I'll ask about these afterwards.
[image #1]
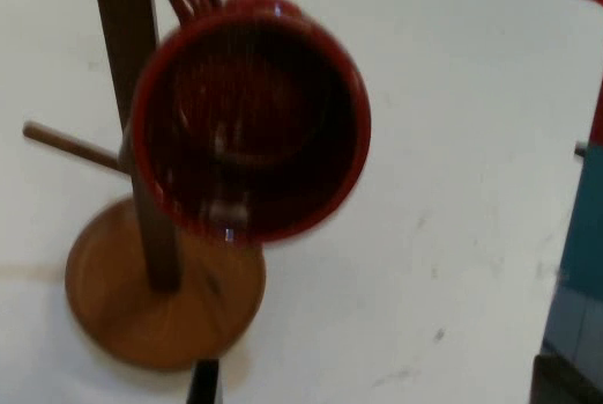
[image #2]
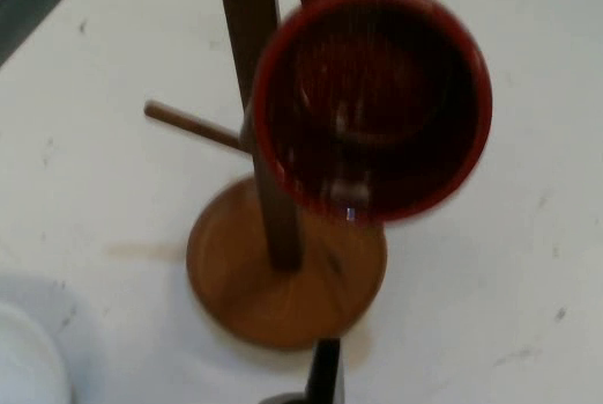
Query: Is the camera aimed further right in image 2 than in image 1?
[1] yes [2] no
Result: [2] no
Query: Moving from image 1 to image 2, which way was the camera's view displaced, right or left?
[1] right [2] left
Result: [2] left
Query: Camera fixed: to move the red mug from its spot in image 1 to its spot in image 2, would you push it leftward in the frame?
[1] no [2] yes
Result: [1] no
